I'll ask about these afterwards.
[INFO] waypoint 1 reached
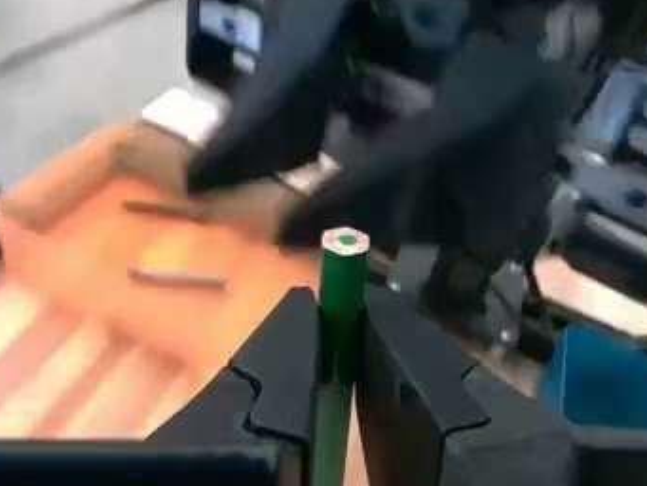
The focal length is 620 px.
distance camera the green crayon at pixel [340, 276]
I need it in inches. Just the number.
3.8
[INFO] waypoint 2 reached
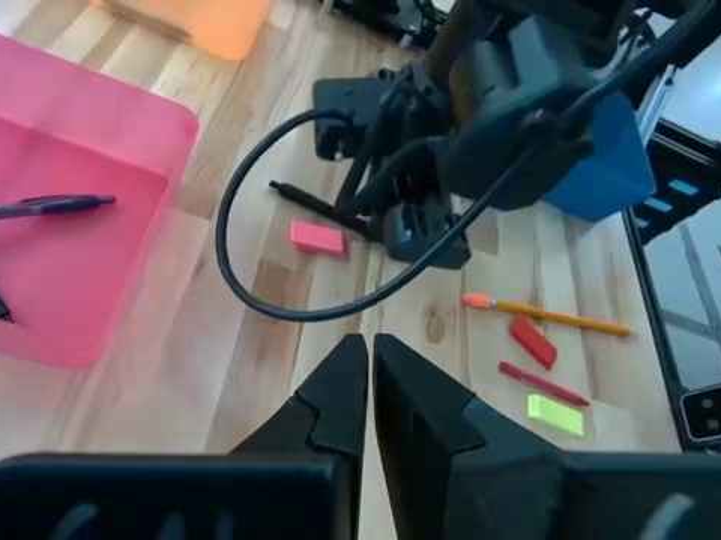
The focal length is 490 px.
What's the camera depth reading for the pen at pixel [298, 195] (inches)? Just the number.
16.4
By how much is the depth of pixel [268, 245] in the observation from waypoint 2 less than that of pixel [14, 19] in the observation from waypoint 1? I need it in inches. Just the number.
90.4
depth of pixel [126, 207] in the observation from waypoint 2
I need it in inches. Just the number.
13.8
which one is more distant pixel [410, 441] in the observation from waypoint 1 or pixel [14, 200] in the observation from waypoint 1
pixel [14, 200] in the observation from waypoint 1
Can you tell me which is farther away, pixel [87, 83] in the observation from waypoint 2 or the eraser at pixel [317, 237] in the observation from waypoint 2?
eraser at pixel [317, 237] in the observation from waypoint 2
